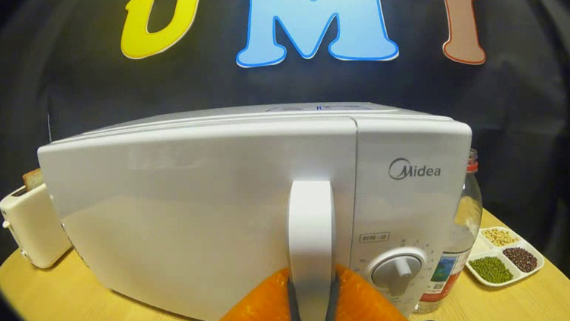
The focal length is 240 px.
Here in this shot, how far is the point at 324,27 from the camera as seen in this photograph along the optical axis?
1.462ft

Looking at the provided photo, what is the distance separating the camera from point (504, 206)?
42.4 centimetres

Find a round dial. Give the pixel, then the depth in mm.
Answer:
[398,268], 123 mm

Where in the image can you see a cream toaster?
(32, 222)

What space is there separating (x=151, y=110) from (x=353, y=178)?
609 millimetres

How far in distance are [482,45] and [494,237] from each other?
501mm

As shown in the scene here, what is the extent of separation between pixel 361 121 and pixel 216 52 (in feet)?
1.680

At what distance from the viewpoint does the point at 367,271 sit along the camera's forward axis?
5.16 inches

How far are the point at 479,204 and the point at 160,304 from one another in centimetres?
33.3

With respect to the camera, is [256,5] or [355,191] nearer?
[355,191]

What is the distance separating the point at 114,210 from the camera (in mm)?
146

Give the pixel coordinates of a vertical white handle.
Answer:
(312, 245)

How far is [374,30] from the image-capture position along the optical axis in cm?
42.6

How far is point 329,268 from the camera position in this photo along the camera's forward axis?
103 millimetres

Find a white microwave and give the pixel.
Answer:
(204, 208)

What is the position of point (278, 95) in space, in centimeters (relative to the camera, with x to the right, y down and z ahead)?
(-1.7, -16.0, 50.7)

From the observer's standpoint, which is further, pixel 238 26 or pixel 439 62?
pixel 238 26

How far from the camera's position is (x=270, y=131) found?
4.48 inches

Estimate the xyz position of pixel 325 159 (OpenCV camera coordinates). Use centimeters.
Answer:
(1.9, -0.1, 11.4)

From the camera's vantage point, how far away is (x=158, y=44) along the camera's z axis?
50.7cm

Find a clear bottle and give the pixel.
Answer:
(458, 237)

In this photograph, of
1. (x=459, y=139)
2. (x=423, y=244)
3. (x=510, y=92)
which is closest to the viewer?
(x=459, y=139)
